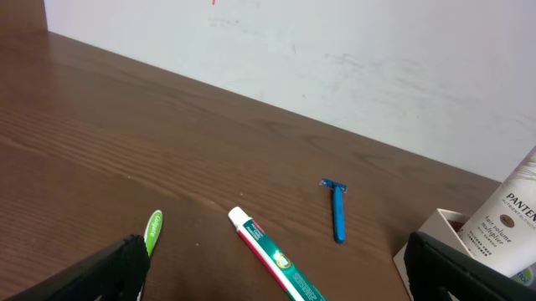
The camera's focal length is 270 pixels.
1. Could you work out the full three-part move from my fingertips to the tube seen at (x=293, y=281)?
0.9 in right / 5.9 in down / 4.1 in forward
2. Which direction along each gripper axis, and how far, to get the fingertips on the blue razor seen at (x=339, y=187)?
4.1 in right / 6.1 in down / 10.6 in forward
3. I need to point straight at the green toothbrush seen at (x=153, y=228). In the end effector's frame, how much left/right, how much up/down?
4.4 in left / 4.3 in down
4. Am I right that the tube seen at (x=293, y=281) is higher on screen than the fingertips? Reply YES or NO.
NO
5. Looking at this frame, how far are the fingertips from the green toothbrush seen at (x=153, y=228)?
~8.1 in
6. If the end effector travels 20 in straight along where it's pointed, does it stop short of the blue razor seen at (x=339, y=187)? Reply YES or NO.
NO
